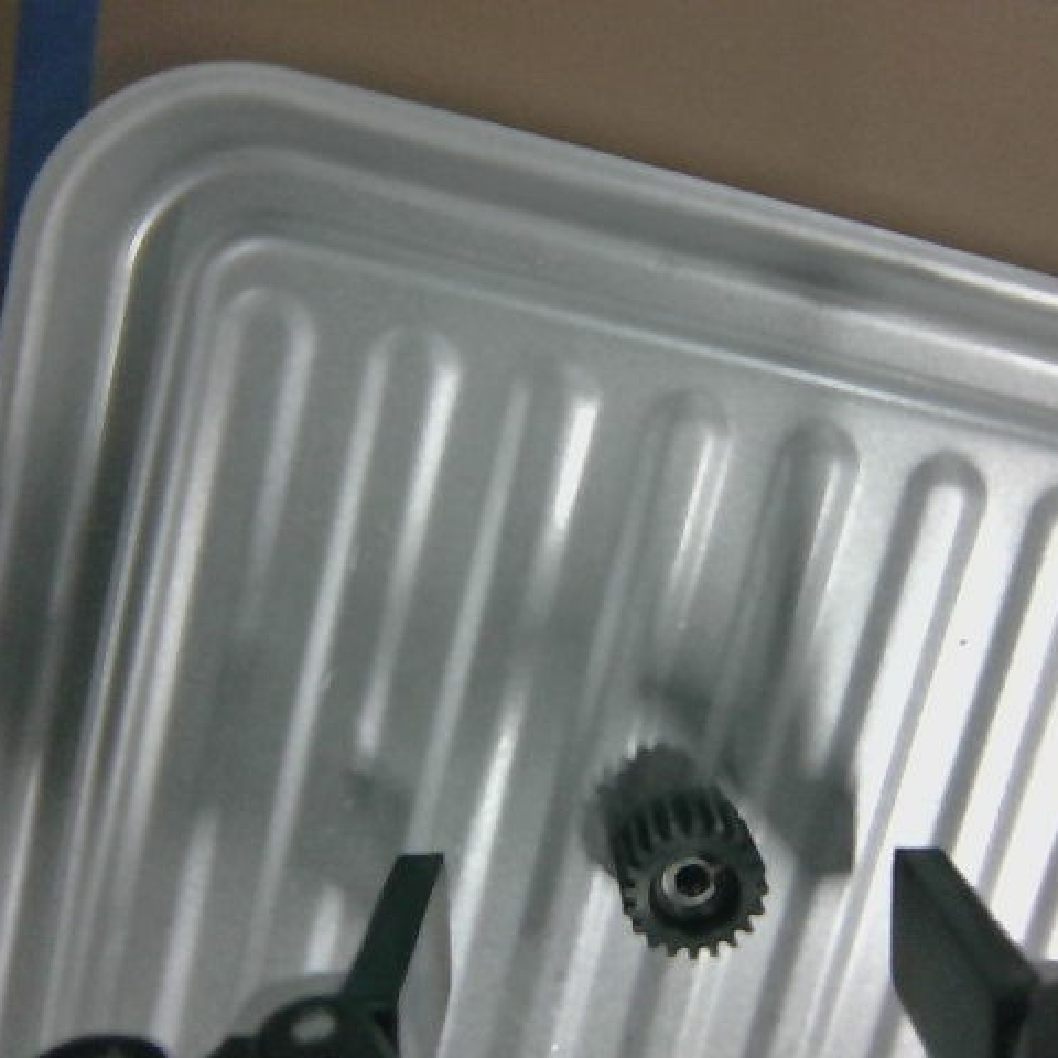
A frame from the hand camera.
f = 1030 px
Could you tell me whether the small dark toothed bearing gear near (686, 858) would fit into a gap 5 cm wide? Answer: Yes.
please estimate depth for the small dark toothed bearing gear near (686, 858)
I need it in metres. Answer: ~0.148 m.
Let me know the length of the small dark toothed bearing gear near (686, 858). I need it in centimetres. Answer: ~2.8 cm.
